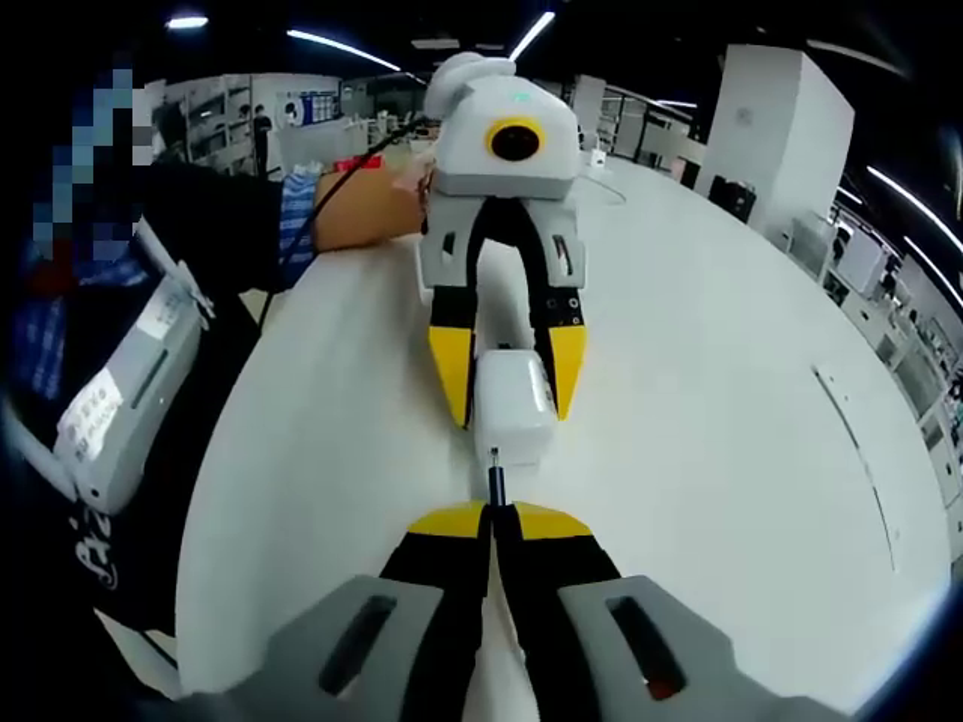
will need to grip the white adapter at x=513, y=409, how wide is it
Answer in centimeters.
3.7 cm

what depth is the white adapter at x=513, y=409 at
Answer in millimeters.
139 mm

